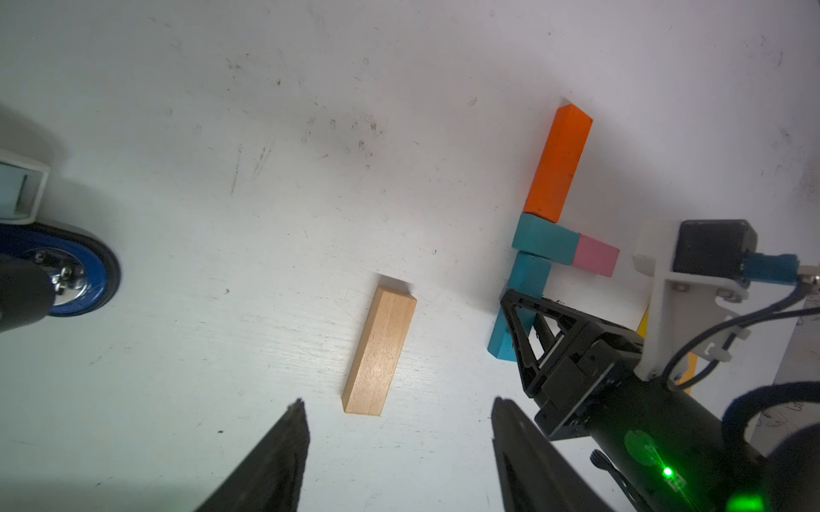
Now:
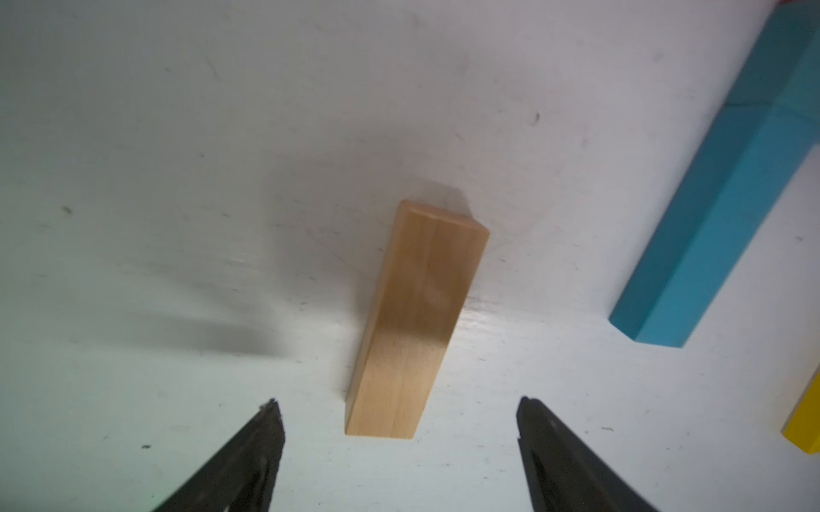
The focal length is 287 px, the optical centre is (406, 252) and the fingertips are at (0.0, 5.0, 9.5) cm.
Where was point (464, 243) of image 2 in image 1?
[406, 305]
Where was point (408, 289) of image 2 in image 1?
[380, 329]
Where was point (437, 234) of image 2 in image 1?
[395, 301]
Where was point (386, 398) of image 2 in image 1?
[367, 391]
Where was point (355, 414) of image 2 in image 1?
[350, 400]
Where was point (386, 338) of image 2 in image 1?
[368, 356]
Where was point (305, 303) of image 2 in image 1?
[327, 337]
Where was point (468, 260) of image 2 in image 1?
[408, 314]
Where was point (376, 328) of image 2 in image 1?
[363, 350]
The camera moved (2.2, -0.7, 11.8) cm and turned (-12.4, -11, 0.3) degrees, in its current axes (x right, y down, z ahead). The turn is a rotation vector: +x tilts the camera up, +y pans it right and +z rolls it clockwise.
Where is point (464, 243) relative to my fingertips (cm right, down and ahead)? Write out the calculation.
In image 1: (406, 305)
Lens distortion: small
Corrected for the turn = (406, 305) rotated by (12.4, 11, -0.3) degrees = (462, 242)
Parallax in x = 462 - 464 = -2 px, too small to triangulate
Depth ≈ 9.2 cm
Right of the camera = (x - centre x) × depth / focal length = (464 - 406) × 9.2 / 287 = 1.9 cm
Down from the camera = (y - centre y) × depth / focal length = (243 - 252) × 9.2 / 287 = -0.3 cm
Offset = (right, down, depth) - fingertips = (1.9, -0.3, 9.2) - (0.0, 5.0, 9.5) = (1.9, -5.3, -0.3) cm
Between the fingers? no
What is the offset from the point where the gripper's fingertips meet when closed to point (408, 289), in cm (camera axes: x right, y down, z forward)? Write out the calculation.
In image 1: (380, 329)
Lens distortion: small
Corrected for the turn = (380, 329) rotated by (12.4, 11, -0.3) degrees = (436, 265)
Parallax in x = 436 - 408 = 28 px
Pixels from centre = 436 - 406 = 30 px
Depth = (focal length × move right - pixels from centre × move ahead) / parallax = (287 × 2.2 - 30 × 11.8) / 28 = (631.4 - 354) / 28 = 277.4 / 28 = 9.9 cm
Right of the camera = (x - centre x) × depth / focal length = (408 - 406) × 9.9 / 287 = 0.1 cm
Down from the camera = (y - centre y) × depth / focal length = (289 - 252) × 9.9 / 287 = 1.3 cm
Offset = (right, down, depth) - fingertips = (0.1, 1.3, 9.9) - (0.0, 5.0, 9.5) = (0.1, -3.7, 0.4) cm
Between the fingers? no
